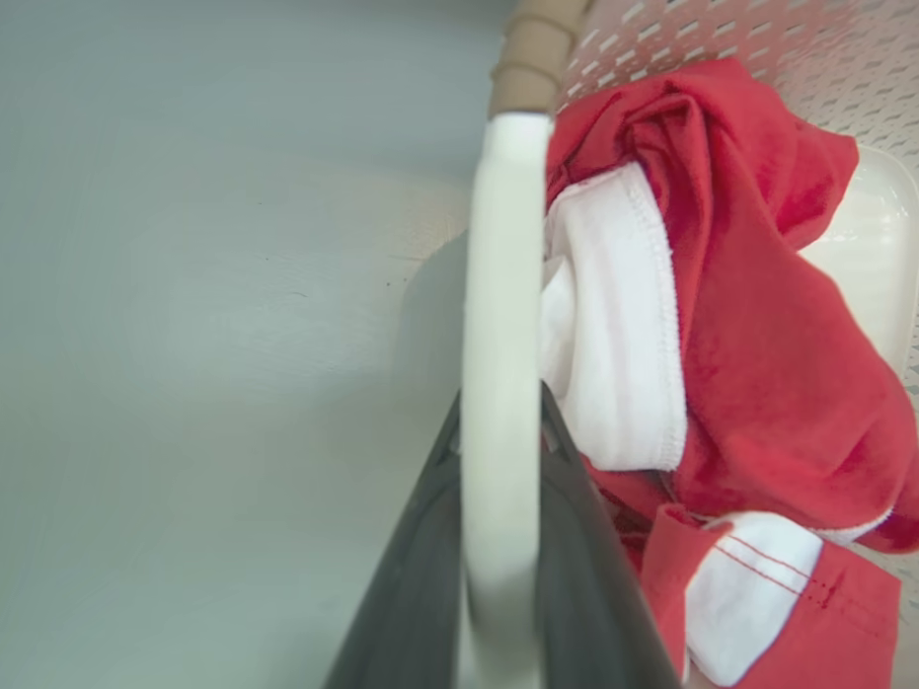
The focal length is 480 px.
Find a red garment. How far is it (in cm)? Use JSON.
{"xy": [803, 445], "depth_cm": 13.1}
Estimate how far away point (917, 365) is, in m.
0.26
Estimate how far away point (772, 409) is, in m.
0.13
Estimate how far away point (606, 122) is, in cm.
14.1
